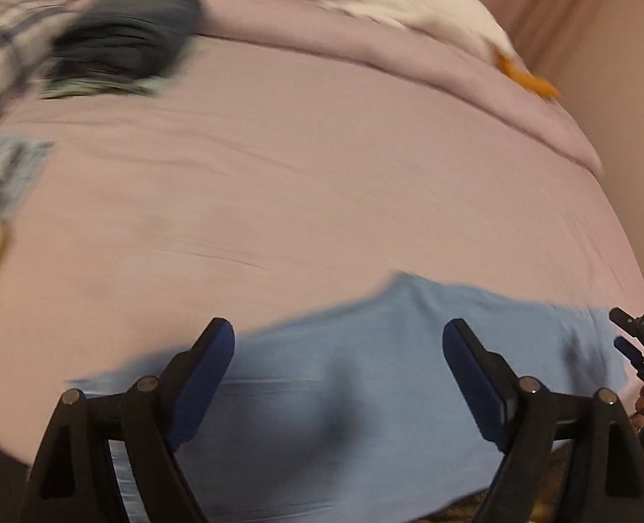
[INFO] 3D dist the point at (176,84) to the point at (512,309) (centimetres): 51.4
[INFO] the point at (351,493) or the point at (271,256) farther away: point at (271,256)
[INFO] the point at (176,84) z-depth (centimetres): 33.2
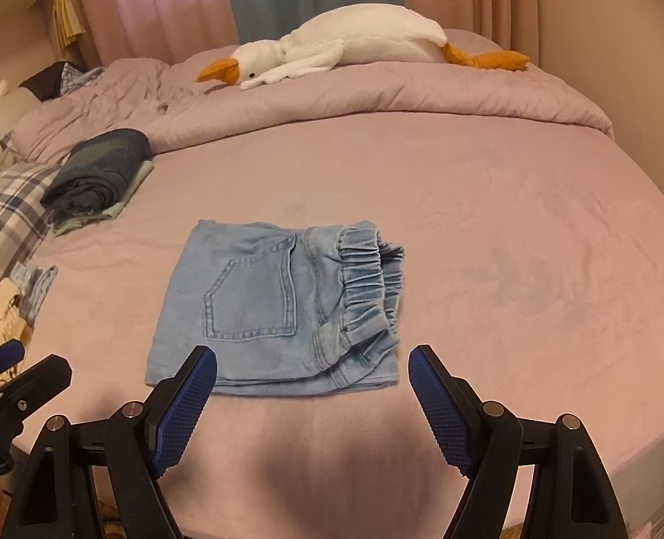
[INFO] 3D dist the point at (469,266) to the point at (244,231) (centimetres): 24.6
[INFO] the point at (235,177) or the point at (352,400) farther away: point at (235,177)
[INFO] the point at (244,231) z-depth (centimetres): 31.8
